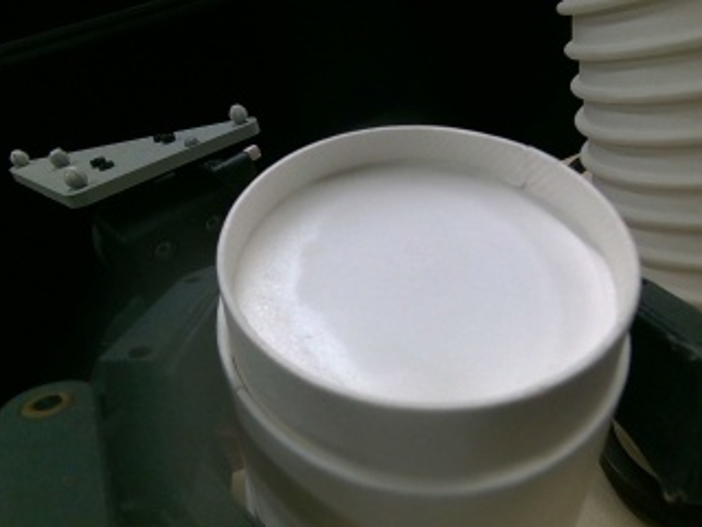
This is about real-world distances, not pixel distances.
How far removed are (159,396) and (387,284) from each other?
37 mm

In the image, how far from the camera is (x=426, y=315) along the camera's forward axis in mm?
72

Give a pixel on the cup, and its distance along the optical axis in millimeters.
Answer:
(428, 330), 71 millimeters

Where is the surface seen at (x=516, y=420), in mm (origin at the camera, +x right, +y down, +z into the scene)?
(20, 19, 57)

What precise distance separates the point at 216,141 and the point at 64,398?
0.433 ft

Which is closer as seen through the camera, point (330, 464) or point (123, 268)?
point (330, 464)

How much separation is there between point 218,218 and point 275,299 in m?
0.113

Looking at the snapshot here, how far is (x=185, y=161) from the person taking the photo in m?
0.171

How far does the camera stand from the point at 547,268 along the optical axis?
2.99 inches

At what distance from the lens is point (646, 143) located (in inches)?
5.07

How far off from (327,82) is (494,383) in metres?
1.217

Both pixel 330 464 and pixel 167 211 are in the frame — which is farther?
pixel 167 211

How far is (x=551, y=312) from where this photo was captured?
0.071 meters

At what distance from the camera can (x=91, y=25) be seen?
100.1 centimetres

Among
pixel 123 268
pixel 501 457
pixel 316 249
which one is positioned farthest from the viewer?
pixel 123 268

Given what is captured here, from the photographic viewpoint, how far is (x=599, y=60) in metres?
0.131

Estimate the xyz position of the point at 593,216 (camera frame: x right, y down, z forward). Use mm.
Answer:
(40, -8, 78)

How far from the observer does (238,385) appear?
0.228 feet
